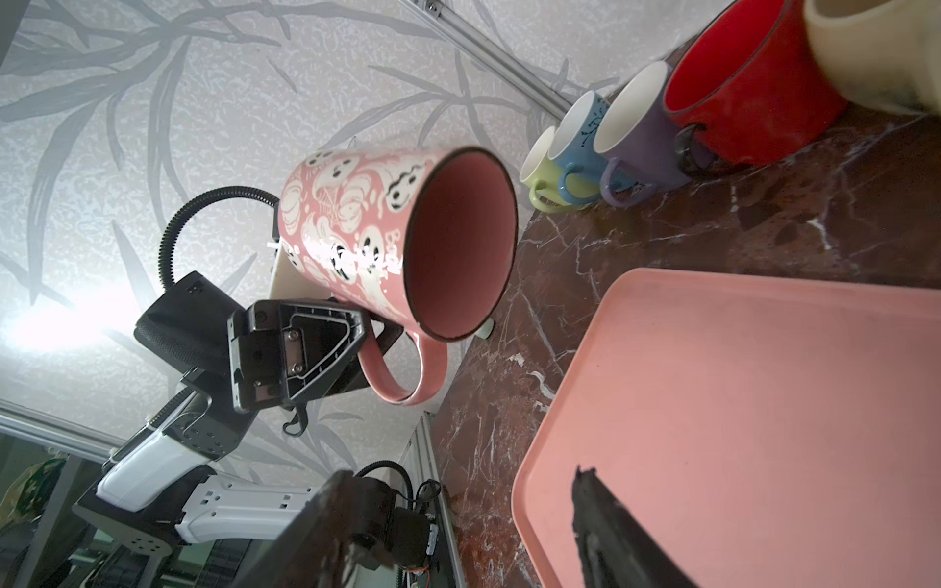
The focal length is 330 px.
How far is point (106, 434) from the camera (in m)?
0.656
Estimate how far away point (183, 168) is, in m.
0.627
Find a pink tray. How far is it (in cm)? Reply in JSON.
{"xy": [746, 405], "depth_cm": 20.6}
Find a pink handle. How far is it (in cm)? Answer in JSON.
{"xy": [433, 350], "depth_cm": 16.7}
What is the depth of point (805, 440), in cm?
17.5
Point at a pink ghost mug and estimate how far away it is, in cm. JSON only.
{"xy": [397, 225], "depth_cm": 13.1}
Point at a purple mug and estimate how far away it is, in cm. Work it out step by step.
Position in the image: (635, 137)
Opposite edges: (627, 84), (647, 197)
Span in pixels = sqrt((647 - 627)^2 + (197 - 84)^2) = 115 px
True span ≈ 11.4 cm
Distance from the camera = focal length * true span / span in pixels = 330 * 11.4 / 115 = 32.7 cm
